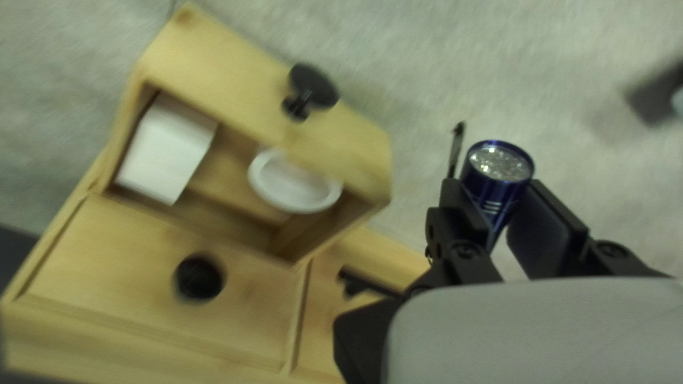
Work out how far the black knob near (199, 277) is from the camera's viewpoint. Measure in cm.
Estimated at 23.1 cm.
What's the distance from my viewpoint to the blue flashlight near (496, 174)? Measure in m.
About 0.146 m from the camera.
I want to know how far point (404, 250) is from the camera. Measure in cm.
The depth is 38.9 cm.
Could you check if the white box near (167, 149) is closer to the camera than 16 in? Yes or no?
yes
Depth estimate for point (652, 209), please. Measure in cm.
It's 32.4 cm away.
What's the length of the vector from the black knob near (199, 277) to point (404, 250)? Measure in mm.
That's roughly 218 mm.
